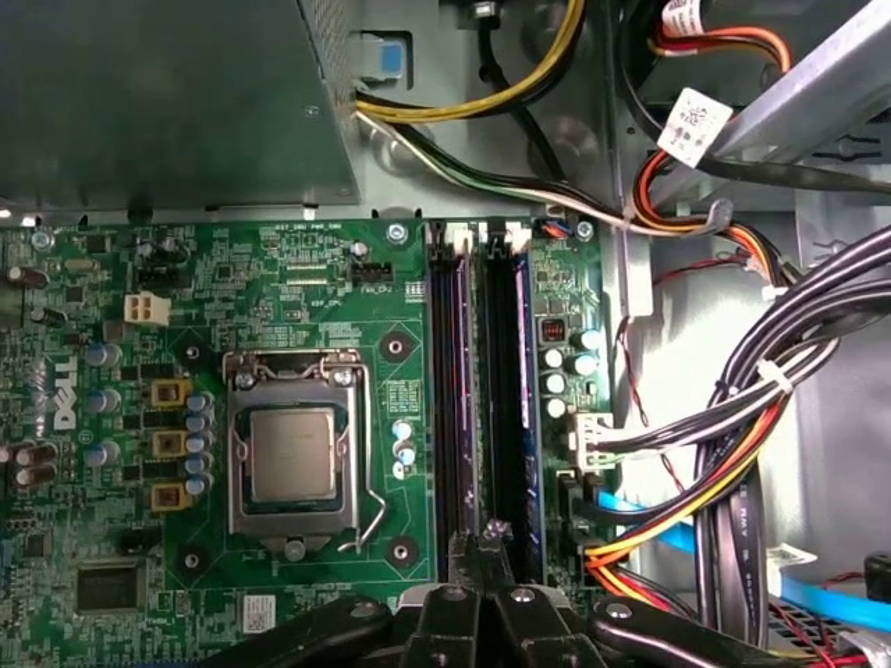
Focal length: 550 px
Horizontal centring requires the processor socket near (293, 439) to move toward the right.
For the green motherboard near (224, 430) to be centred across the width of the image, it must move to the right.
